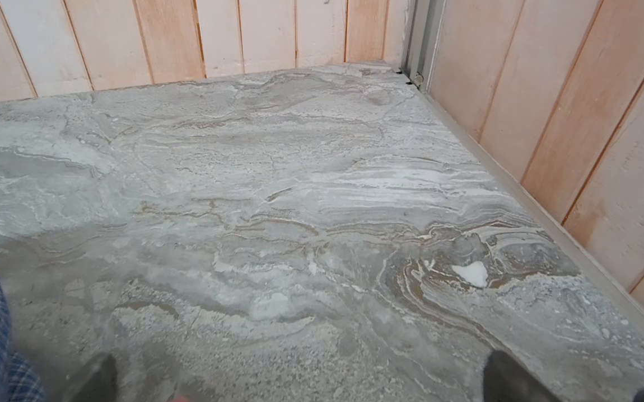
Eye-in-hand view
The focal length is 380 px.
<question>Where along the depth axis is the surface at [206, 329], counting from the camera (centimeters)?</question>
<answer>Roughly 22.0 cm.</answer>
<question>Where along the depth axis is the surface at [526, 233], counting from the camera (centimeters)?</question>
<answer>Roughly 28.1 cm.</answer>
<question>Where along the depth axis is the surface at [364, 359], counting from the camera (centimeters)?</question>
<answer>Roughly 21.3 cm.</answer>
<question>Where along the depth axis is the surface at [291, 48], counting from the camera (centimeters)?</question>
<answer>Roughly 47.1 cm.</answer>
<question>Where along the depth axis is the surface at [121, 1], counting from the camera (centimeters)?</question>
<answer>Roughly 38.9 cm.</answer>
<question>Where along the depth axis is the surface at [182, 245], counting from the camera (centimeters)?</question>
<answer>Roughly 26.1 cm.</answer>
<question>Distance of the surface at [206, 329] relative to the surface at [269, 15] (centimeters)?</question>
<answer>Roughly 35.8 cm.</answer>
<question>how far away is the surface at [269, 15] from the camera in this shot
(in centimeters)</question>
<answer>Roughly 44.0 cm.</answer>
